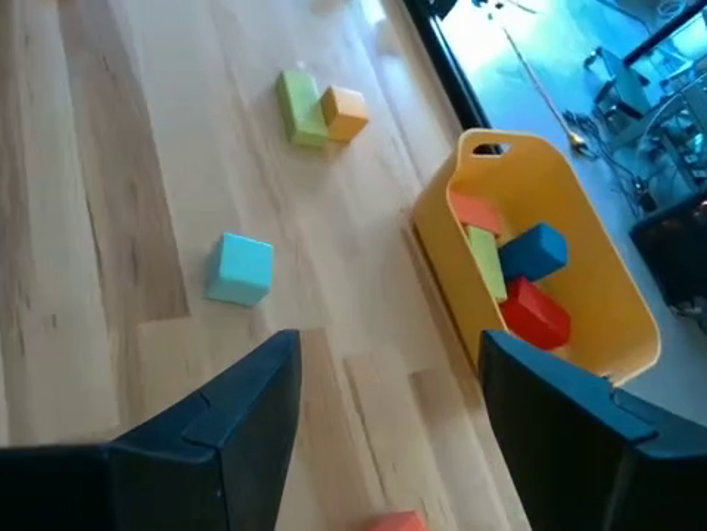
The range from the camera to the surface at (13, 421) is 20.4 centimetres.
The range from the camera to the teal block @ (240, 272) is 26.0 centimetres.
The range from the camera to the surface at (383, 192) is 39.5 centimetres.
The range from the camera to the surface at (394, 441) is 30.0 centimetres.
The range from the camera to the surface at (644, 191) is 284.8 centimetres.
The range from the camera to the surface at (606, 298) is 39.2 centimetres.
